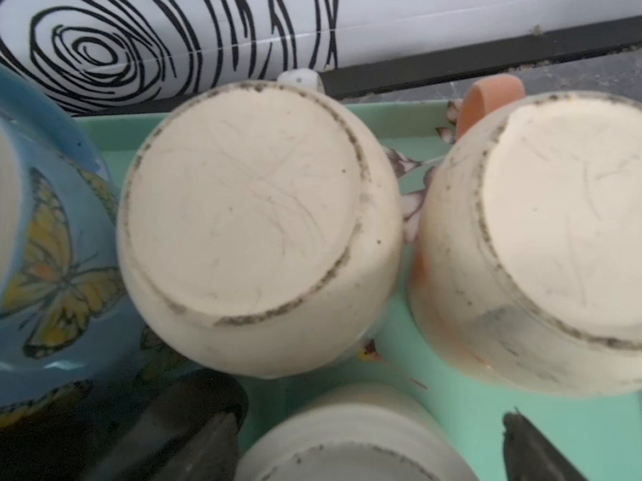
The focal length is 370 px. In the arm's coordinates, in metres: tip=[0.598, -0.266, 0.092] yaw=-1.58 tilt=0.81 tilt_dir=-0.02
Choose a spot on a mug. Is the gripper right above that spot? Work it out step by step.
Mug: pixel (573, 282)
Where the gripper would land: (371, 427)
Gap right in the picture ≈ 0.051 m
Gap up in the picture ≈ 0.032 m
Picture right, in the arm's axes = (cos(yaw), sin(yaw)) = (cos(-1.58), sin(-1.58)) = (-0.009, -1.000)
Picture up, in the arm's axes = (-sin(yaw), cos(yaw)) = (1.000, -0.009)
Move = gap right × picture right + gap up × picture up = 0.051 × (-0.009, -1.000) + 0.032 × (1.000, -0.009) = (0.032, -0.051) m
Goal = tip + move = (0.598, -0.266) + (0.032, -0.051) = (0.630, -0.317) m
Length of the move = √(0.032² + (-0.051)²) = 0.060 m
Lined up (within 0.02 m)? 0.060 ≥ 0.02, so no
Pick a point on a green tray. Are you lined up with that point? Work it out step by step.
Green tray: pixel (628, 440)
Where the gripper would land: (371, 427)
Gap right in the picture ≈ 0.115 m
Gap up in the picture ≈ -0.017 m
Picture right, in the arm's axes = (cos(yaw), sin(yaw)) = (cos(-1.58), sin(-1.58)) = (-0.009, -1.000)
Picture up, in the arm's axes = (-sin(yaw), cos(yaw)) = (1.000, -0.009)
Move = gap right × picture right + gap up × picture up = 0.115 × (-0.009, -1.000) + (-0.017) × (1.000, -0.009) = (-0.018, -0.115) m
Goal = tip + move = (0.598, -0.266) + (-0.018, -0.115) = (0.580, -0.381) m
Length of the move = √((-0.018)² + (-0.115)²) = 0.116 m
Lined up (within 0.02 m)? 0.116 ≥ 0.02, so no
